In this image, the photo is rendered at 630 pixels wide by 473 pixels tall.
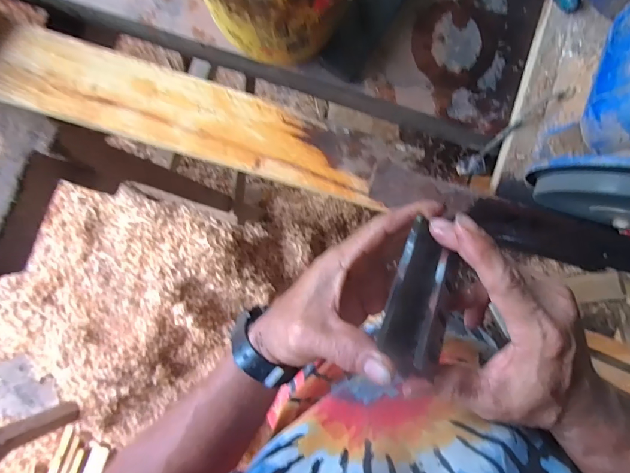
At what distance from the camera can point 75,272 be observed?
1.172 metres

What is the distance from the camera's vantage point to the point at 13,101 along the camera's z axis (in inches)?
21.66

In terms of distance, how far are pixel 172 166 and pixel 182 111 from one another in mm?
555

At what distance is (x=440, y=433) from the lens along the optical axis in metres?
0.246

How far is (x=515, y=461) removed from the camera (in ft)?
0.757

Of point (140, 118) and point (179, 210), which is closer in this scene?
point (140, 118)

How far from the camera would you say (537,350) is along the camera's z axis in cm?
21.1

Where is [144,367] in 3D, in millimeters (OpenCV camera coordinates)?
(-503, 396, 1170)

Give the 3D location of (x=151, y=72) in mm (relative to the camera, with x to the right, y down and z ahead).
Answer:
(-213, -217, 533)

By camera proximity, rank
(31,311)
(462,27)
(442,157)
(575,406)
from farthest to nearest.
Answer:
(442,157), (31,311), (462,27), (575,406)

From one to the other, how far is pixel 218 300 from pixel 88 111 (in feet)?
2.536

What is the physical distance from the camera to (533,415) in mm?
230

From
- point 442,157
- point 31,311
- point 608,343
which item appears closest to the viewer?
point 608,343

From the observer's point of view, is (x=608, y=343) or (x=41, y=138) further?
(x=608, y=343)

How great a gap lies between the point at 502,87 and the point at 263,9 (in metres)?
0.343

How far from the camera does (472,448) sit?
229 mm

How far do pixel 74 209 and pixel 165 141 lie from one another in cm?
81.4

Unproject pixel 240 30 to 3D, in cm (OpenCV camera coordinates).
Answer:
(-7.6, -21.8, 41.6)

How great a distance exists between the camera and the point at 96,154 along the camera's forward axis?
64.8 centimetres

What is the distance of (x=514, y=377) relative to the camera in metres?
0.225

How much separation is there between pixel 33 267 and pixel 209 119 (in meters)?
0.959

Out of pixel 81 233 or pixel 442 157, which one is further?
pixel 442 157

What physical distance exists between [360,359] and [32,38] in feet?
1.945
